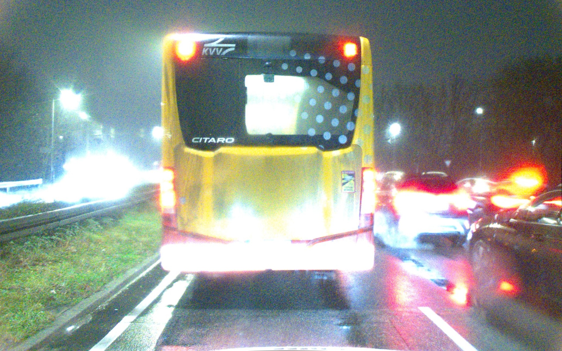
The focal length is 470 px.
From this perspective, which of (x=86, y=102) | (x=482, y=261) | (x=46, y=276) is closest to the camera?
(x=46, y=276)

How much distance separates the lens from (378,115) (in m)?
5.42

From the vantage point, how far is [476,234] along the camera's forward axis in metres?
6.94

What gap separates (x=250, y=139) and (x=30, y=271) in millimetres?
3353

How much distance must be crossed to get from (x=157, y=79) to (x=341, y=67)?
2091mm

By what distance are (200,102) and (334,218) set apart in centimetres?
198

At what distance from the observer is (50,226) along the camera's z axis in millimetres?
7865

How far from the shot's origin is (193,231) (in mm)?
5341

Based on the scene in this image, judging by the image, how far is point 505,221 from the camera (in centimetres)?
595

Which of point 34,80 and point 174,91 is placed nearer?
point 174,91

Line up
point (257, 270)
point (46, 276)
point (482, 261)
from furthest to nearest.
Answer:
point (482, 261)
point (46, 276)
point (257, 270)

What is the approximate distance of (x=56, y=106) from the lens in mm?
53170

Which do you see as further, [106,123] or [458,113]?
[106,123]

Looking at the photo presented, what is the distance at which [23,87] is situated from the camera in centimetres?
3586

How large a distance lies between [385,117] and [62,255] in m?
5.30

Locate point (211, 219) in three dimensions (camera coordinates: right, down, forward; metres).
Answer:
(-0.84, 0.51, 5.34)

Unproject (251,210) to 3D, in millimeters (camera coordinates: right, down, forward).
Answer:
(-386, 406, 5347)

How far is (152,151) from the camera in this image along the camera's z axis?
17.3ft

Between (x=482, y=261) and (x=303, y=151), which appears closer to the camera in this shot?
(x=303, y=151)

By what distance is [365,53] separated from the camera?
5.43 metres

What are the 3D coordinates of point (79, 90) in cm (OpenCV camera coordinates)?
(-2816, -1067, 6458)

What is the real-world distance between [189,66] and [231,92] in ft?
1.77

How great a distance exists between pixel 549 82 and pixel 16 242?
35.2 m
